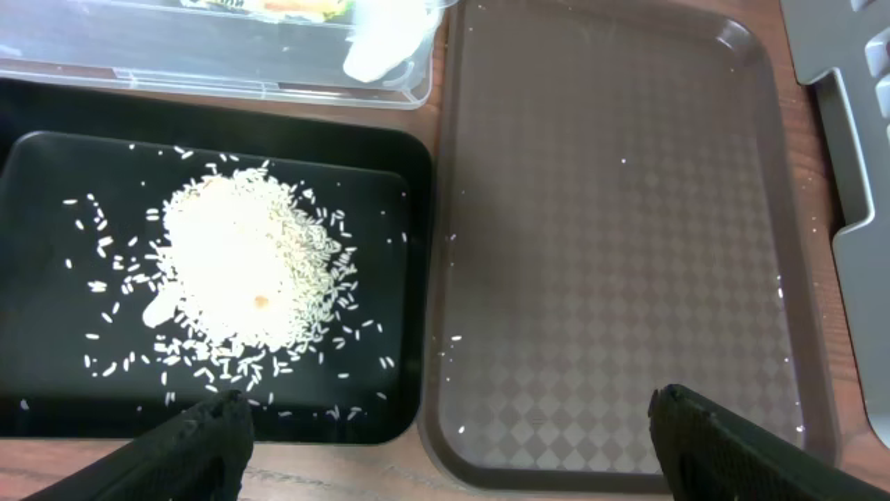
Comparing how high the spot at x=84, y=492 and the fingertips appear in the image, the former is lower.
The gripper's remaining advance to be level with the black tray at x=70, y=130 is 0.218 meters.
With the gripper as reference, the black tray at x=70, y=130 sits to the left.
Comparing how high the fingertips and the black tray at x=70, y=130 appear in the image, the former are lower.
